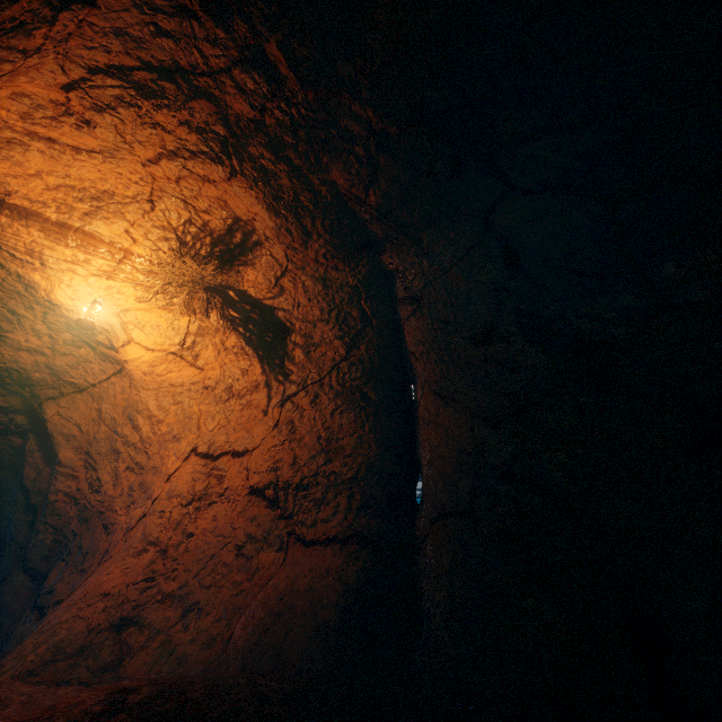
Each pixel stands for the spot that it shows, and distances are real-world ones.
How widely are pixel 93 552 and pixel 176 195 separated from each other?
5.48 metres

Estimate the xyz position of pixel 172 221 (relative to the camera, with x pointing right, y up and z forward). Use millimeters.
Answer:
(-2601, 1918, 4969)

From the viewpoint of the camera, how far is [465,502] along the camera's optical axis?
3.34 metres

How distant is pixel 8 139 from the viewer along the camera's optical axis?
156 inches

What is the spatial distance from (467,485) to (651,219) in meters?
3.39

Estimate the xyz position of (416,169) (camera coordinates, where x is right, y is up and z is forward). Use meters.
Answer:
(0.61, 2.08, 3.93)

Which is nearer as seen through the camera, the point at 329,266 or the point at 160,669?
the point at 160,669

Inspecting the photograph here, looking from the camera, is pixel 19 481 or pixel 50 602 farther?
pixel 19 481

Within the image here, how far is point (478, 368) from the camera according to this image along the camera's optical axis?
4.07m

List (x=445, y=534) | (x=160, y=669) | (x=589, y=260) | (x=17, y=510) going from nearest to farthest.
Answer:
(x=445, y=534) < (x=160, y=669) < (x=589, y=260) < (x=17, y=510)

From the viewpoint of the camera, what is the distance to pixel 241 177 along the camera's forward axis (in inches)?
156

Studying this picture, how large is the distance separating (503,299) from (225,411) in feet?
14.4

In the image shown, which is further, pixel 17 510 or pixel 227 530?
pixel 17 510

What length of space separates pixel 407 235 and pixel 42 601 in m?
7.29

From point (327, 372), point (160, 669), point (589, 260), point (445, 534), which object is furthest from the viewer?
point (327, 372)

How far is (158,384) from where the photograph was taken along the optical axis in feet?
20.1

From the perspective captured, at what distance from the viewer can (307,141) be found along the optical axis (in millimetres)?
3676

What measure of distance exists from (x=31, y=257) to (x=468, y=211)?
6.01 meters

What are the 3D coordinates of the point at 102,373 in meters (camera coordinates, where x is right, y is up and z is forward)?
(-4.71, -0.24, 6.57)

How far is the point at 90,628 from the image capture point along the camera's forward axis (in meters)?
3.76

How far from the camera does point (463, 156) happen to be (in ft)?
13.5

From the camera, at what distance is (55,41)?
281cm

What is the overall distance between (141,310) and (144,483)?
282 centimetres
